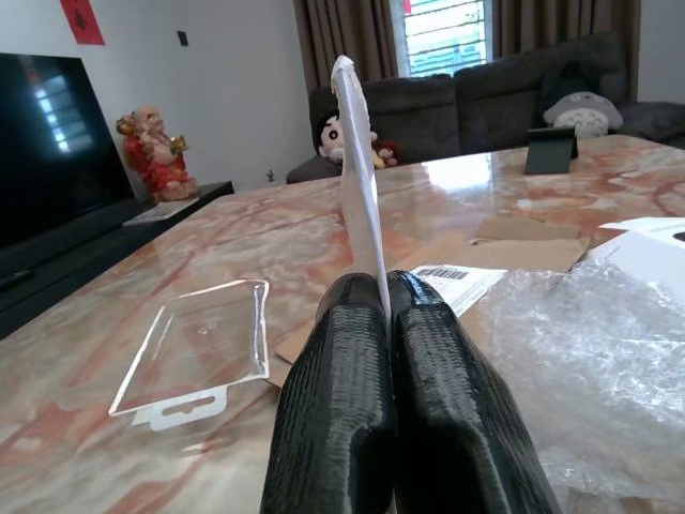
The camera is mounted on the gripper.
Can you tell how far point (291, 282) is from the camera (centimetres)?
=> 46.2
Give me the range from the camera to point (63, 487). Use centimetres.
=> 25.7
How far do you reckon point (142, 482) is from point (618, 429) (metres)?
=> 0.244
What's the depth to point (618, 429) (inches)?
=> 5.2
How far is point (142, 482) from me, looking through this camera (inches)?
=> 9.8
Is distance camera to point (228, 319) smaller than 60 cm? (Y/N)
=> Y
